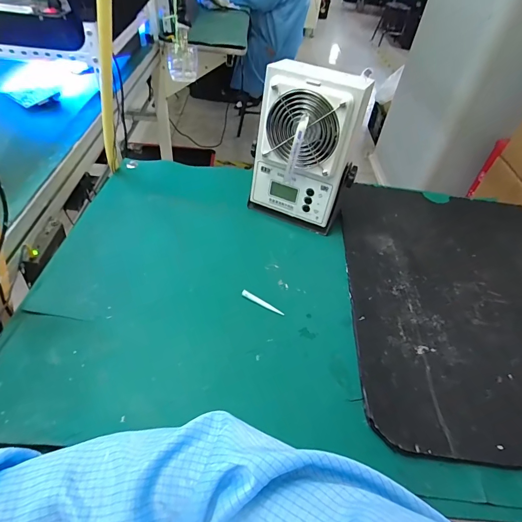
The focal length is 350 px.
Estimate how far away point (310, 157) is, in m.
0.535
